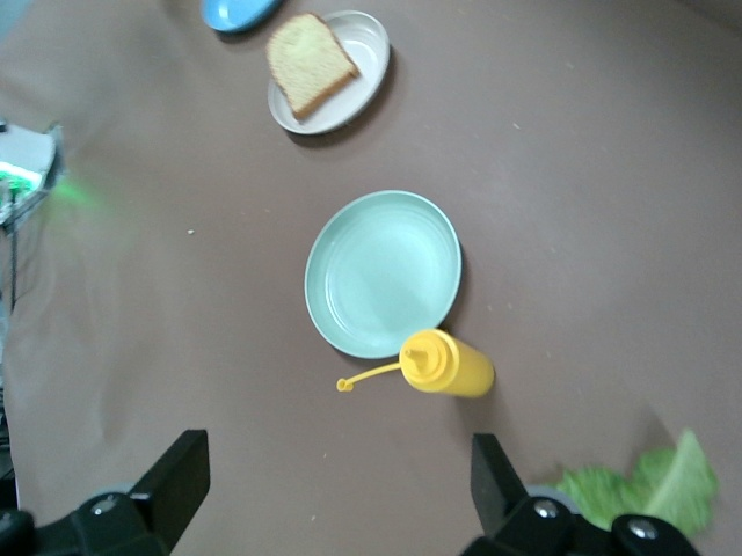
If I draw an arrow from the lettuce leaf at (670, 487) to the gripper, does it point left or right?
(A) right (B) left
(B) left

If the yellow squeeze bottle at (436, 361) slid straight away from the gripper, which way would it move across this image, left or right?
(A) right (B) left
(A) right

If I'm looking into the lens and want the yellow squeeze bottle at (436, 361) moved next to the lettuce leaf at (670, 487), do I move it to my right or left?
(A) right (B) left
(B) left

